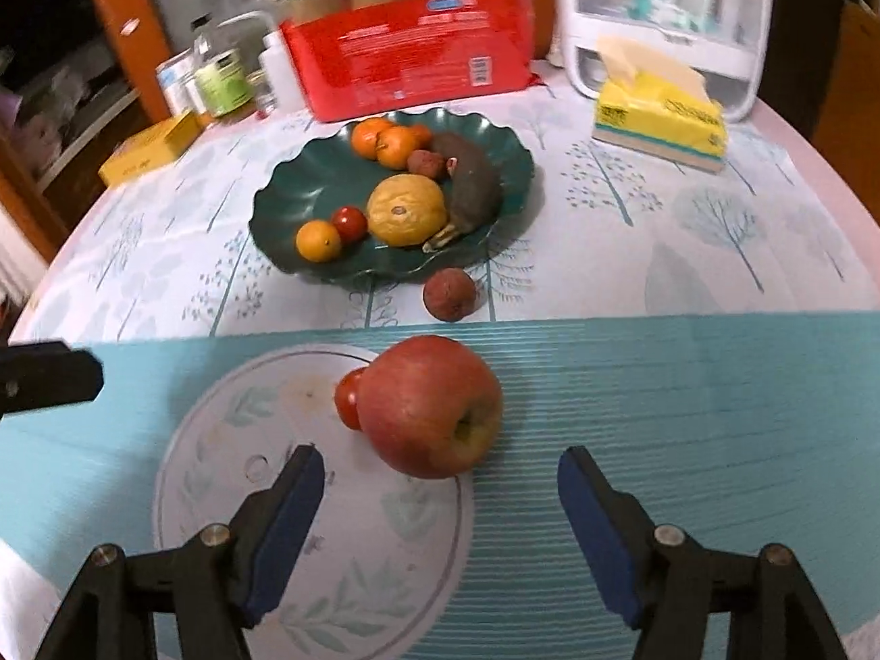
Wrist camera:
### Between saying the yellow tissue pack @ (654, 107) is on the photo's right and saying it is on the photo's left, which is the mistake, the second or the first?
The second

### Is it a mistake to think the yellow tissue pack is smaller in real life than the brown fruit @ (448, 290)?
Yes

### If you wanted to hide one of these under the other, which would go underneath, the yellow tissue pack or the brown fruit @ (448, 290)?
The brown fruit

### Suppose the yellow tissue pack is moved to where the tomato @ (339, 391) now sits. Which way does it go in the image, left or right?
Left

